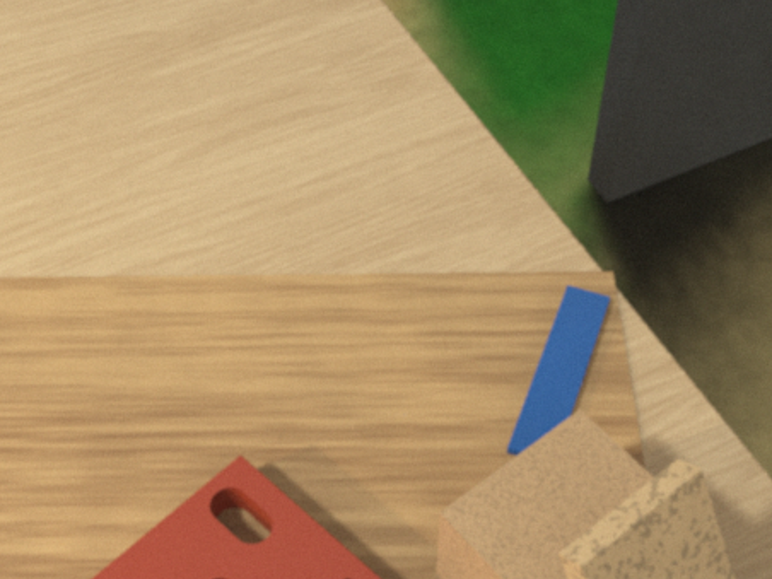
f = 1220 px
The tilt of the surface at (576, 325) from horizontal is 0 deg.
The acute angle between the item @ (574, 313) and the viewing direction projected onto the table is 21 deg.
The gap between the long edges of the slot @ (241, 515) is 1.6 cm.
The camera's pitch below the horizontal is 50 deg.
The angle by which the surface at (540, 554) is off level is 0 deg.
